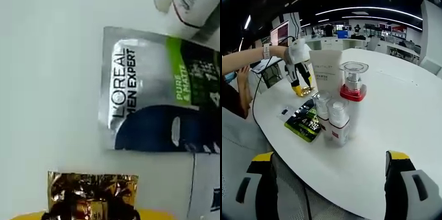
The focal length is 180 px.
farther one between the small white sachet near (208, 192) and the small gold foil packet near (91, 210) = the small white sachet
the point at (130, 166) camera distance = 5.2 inches
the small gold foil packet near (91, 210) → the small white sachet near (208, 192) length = 4.3 inches
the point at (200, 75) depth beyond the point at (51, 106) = 1.0 inches
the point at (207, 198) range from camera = 5.2 inches
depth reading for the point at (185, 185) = 5.3 inches
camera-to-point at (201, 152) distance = 5.6 inches
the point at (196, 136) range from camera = 5.7 inches
